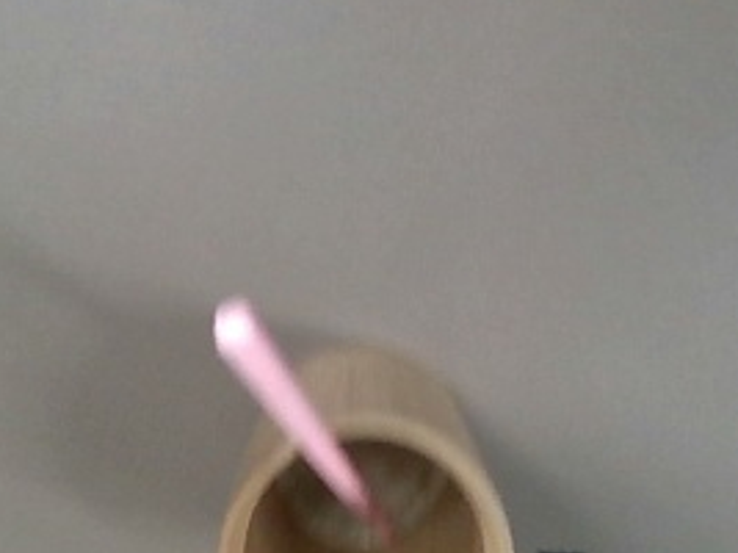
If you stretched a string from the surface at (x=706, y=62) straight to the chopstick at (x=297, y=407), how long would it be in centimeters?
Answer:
22.5 cm
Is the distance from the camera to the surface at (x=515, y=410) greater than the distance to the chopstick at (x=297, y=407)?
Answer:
yes
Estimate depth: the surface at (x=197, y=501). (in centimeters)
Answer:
41.8 cm
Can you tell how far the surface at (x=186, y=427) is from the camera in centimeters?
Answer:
41.4 cm
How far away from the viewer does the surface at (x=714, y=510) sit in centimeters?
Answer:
42.1 cm
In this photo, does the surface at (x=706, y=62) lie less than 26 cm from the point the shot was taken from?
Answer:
no
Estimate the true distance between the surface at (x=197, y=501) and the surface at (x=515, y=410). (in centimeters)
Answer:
12.7 cm
